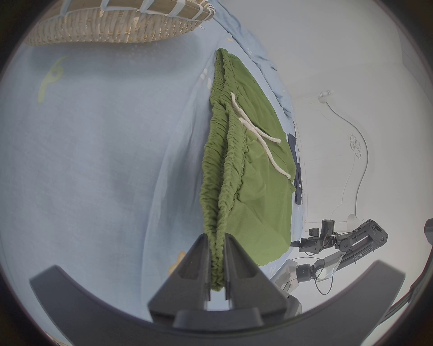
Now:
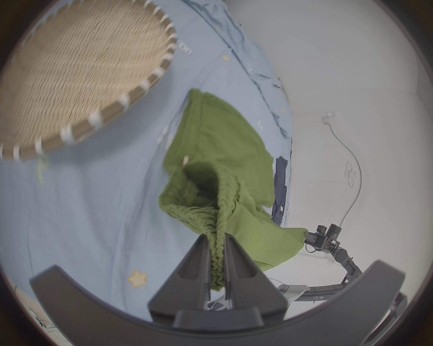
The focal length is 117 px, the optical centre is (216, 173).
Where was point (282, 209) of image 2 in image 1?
[300, 186]
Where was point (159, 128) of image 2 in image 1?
[198, 70]
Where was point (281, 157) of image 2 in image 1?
[290, 134]
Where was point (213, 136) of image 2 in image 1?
[244, 88]
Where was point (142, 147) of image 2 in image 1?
[185, 79]
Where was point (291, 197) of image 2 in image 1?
[304, 177]
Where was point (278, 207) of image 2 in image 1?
[297, 183]
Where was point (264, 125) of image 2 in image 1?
[272, 101]
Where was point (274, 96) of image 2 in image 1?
[274, 76]
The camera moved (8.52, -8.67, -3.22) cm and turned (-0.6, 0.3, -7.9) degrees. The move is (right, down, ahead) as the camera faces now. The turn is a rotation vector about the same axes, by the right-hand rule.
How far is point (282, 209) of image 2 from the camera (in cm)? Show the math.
Same point in image 1: (300, 186)
Lens distortion: too large to triangulate
Depth ≈ 67.5 cm
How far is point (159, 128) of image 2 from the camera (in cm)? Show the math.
Same point in image 1: (198, 70)
Lens distortion: too large to triangulate
Depth ≈ 17.0 cm
